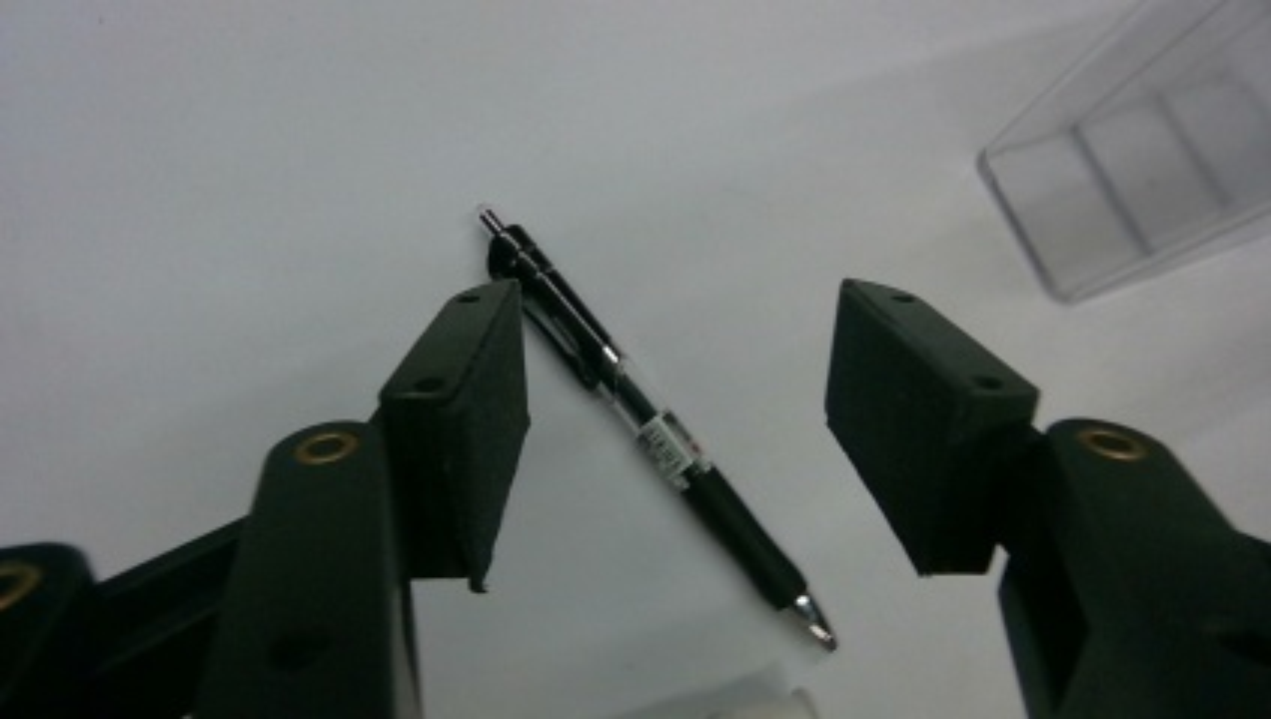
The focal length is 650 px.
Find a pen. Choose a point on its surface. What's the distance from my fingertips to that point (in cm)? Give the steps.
Where the fingertips would meet: at (693, 371), depth ≈ 11.2 cm
Pen: at (559, 313), depth ≈ 17.8 cm
Ahead = object depth − fingertip depth = 17.8 − 11.2 = 6.6 cm
Right of the fingertips ≈ -3.1 cm
Down from the fingertips ≈ -1.5 cm
Total distance = √(ahead² + right² + down²) = √(6.6² + (-3.1)² + (-1.5)²) = 7.4 cm
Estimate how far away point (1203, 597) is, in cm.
5.4
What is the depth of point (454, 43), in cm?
20.7
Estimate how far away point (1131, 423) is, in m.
0.199
